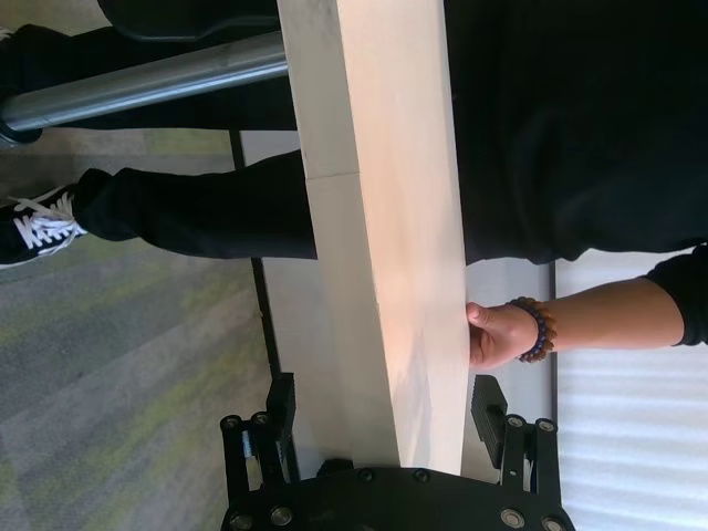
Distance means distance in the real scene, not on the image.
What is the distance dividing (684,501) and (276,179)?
5.229ft

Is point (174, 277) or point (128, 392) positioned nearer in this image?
point (128, 392)

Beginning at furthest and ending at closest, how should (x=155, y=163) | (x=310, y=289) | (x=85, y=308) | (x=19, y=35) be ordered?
(x=310, y=289) → (x=155, y=163) → (x=85, y=308) → (x=19, y=35)

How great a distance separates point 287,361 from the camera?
1664 millimetres

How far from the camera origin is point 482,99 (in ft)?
1.59

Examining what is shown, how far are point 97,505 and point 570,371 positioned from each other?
1313 mm

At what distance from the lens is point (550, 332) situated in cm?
47.7

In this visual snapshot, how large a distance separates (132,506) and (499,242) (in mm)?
1030

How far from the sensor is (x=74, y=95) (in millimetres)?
337

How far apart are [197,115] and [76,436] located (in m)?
0.70

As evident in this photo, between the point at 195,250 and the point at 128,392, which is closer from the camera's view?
the point at 195,250

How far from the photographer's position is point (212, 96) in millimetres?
625

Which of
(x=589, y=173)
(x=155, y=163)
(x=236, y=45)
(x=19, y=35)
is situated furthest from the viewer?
(x=155, y=163)

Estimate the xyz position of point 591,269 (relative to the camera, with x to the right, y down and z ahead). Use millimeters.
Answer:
(685, 4, 1252)

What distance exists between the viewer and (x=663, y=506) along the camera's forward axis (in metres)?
1.38

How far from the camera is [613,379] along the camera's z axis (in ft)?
4.35

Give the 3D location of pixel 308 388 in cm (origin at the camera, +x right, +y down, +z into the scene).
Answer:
(-17.5, 46.0, 166.0)

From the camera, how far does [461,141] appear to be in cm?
51.3

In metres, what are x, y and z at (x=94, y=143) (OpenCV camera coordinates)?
(-0.580, -0.279, 0.967)

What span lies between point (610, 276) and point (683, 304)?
2.742 feet

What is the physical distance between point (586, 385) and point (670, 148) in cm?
113.5

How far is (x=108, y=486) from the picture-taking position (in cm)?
95.7

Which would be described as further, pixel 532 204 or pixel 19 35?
pixel 19 35
